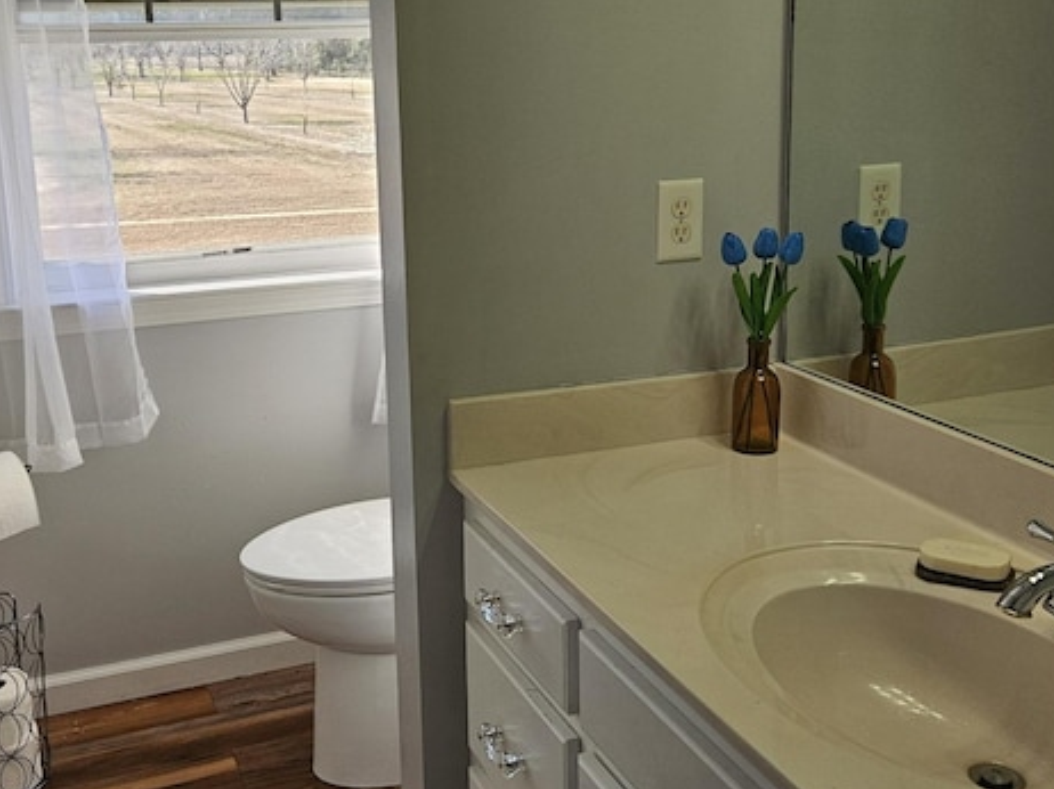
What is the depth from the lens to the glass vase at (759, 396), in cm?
187.6
